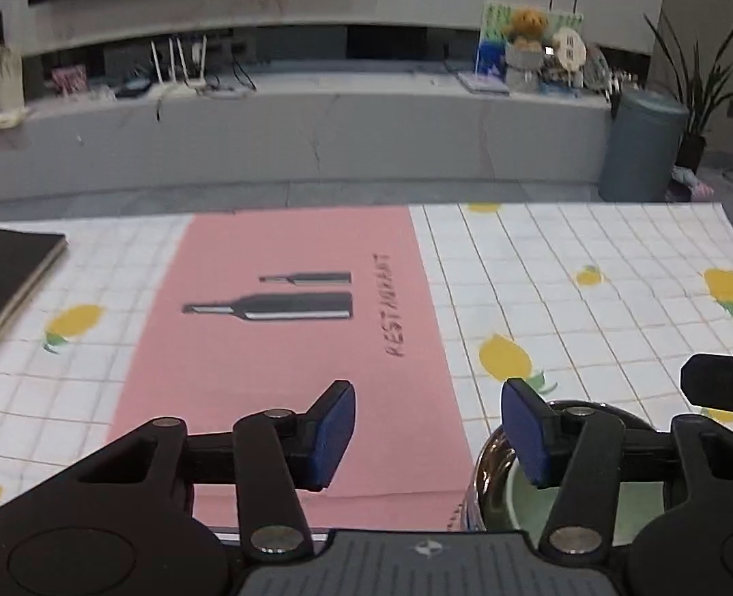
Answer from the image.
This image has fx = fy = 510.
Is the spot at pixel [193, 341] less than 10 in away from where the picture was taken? No.
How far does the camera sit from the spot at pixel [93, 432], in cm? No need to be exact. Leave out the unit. 37
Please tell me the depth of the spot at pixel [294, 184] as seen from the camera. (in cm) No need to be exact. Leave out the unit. 162
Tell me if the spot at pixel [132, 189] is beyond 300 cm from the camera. No.
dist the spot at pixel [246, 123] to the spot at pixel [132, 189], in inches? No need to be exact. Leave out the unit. 18
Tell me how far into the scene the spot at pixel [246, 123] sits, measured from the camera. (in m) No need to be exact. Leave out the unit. 1.49
